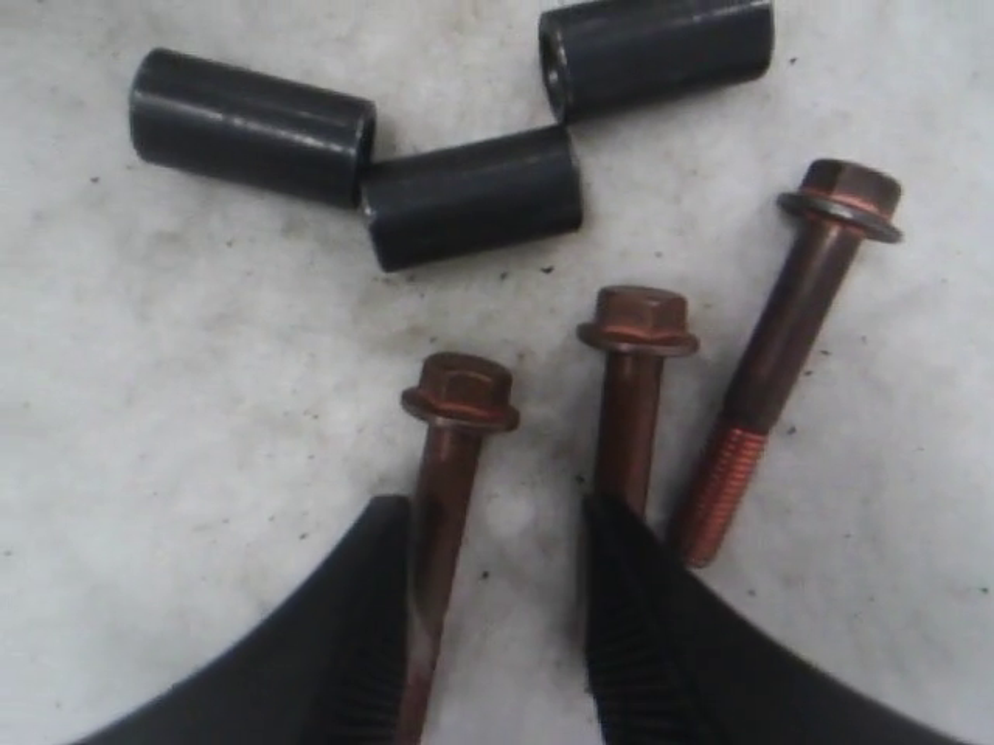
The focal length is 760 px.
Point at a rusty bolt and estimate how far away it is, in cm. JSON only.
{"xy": [640, 322], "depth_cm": 12.2}
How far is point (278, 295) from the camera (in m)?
0.132
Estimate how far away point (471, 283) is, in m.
0.134
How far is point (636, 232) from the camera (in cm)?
13.5
